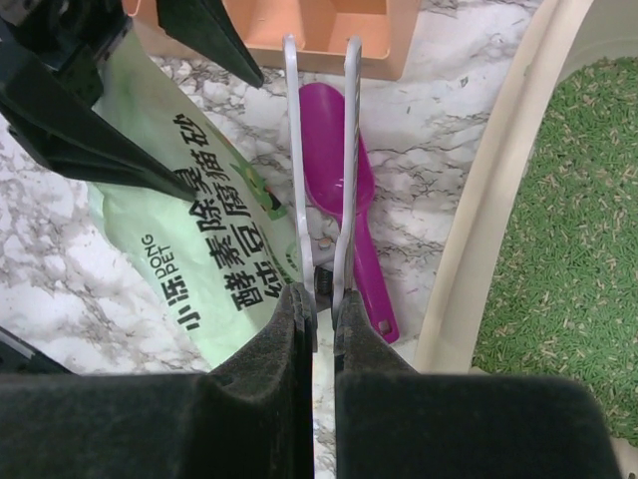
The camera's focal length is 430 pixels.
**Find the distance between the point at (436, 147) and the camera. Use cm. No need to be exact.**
Roughly 37 centimeters from the viewpoint.

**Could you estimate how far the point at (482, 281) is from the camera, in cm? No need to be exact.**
Roughly 23 centimeters.

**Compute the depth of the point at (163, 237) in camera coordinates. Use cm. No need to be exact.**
The depth is 27 centimeters.

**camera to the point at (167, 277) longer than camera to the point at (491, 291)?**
Nope.

